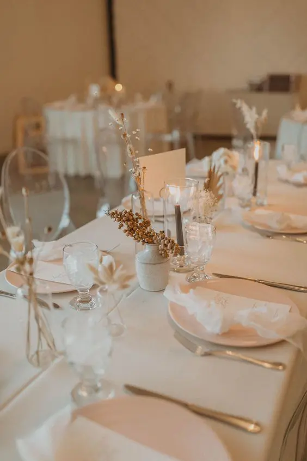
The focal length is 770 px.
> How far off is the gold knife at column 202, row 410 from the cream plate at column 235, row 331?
22.4 cm
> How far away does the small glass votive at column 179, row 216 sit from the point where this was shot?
167.0 cm
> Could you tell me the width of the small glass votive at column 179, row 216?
7.7 cm
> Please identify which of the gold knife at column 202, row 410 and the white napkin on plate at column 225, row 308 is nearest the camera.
the gold knife
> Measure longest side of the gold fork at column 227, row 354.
19.6 cm
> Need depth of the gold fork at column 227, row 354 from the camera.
132.6 cm
